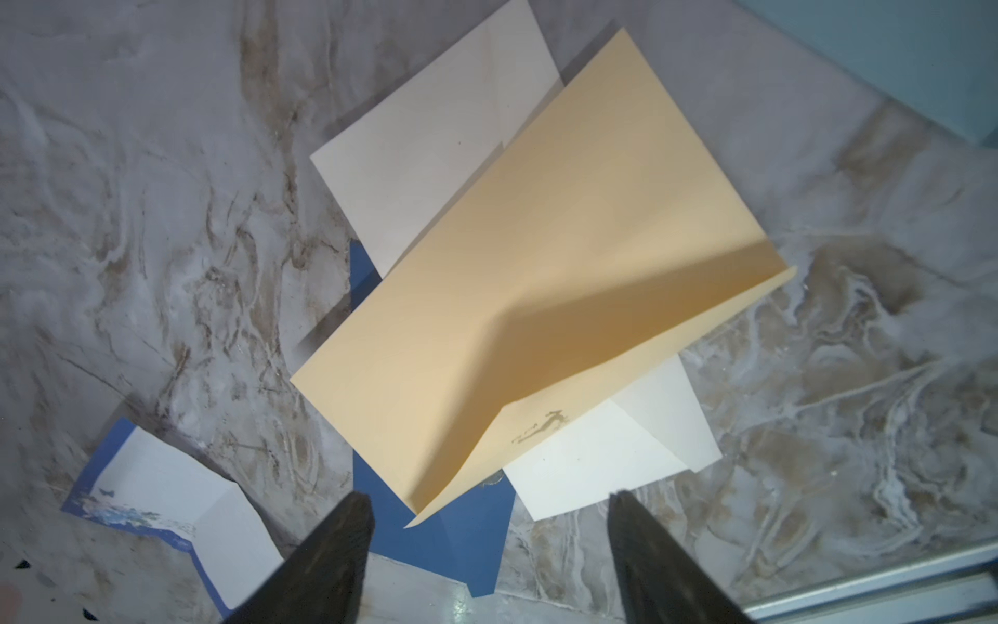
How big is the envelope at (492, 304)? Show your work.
Physical span ~ 21.8 cm
Edge pixels: (329, 420), (708, 153)
Span in pixels = sqrt((708 - 329)**2 + (420 - 153)**2) = 464 px
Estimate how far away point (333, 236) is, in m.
0.18
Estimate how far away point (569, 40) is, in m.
0.14
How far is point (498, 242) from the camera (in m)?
0.15
